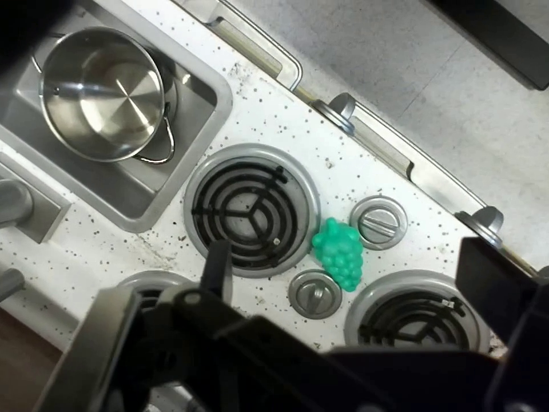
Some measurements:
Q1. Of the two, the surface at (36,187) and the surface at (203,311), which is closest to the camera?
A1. the surface at (203,311)

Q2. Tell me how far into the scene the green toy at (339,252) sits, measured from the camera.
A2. 37.1 cm

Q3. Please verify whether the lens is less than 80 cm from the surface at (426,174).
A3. yep

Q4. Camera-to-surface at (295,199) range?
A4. 39.6 cm

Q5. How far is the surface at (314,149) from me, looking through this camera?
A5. 38.9 cm

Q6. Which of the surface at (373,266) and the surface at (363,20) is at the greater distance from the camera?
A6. the surface at (363,20)

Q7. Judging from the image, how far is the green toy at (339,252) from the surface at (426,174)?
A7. 20.1 cm

